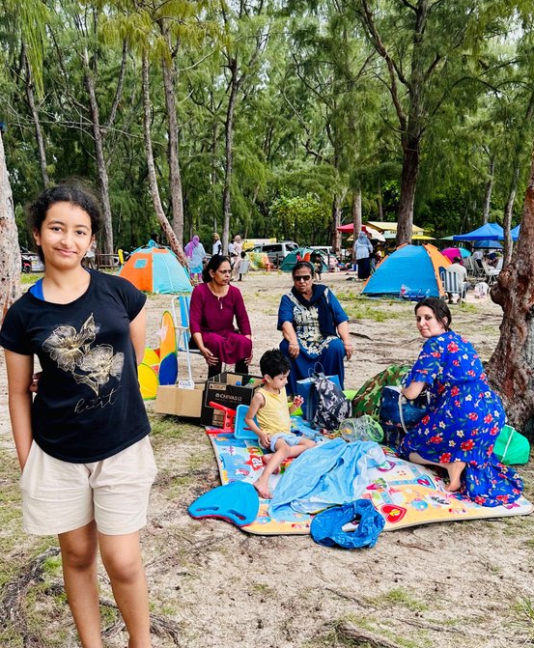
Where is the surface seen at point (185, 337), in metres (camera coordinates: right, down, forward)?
(-0.77, 0.13, 5.35)

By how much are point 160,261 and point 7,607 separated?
1102 cm

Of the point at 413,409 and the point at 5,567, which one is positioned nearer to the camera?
the point at 5,567

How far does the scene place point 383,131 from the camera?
14194 millimetres

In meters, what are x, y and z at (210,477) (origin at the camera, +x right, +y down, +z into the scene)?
(-0.36, 0.96, 3.56)

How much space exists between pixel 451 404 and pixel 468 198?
99.9ft

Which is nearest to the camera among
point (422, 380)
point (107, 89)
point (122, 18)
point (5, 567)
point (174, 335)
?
point (5, 567)

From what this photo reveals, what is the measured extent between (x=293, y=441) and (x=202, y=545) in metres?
1.17

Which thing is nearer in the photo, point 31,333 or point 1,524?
point 31,333

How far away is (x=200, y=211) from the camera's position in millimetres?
26637

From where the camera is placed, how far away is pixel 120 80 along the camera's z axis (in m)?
20.5

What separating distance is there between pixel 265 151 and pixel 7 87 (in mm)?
12227

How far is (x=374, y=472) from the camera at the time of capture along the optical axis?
3484mm

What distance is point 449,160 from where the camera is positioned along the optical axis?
13881 mm

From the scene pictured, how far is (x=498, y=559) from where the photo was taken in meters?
2.65

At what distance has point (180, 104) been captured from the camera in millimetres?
23096

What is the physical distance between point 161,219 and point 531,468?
9162mm

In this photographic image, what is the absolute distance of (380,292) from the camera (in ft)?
41.8

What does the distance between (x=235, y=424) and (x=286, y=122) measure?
80.6ft

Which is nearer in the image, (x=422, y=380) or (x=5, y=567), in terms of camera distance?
(x=5, y=567)

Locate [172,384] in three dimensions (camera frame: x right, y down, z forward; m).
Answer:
(-0.84, 0.54, 5.03)

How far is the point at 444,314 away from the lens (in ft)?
10.9

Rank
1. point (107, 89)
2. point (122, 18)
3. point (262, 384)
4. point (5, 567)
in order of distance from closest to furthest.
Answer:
1. point (5, 567)
2. point (262, 384)
3. point (122, 18)
4. point (107, 89)
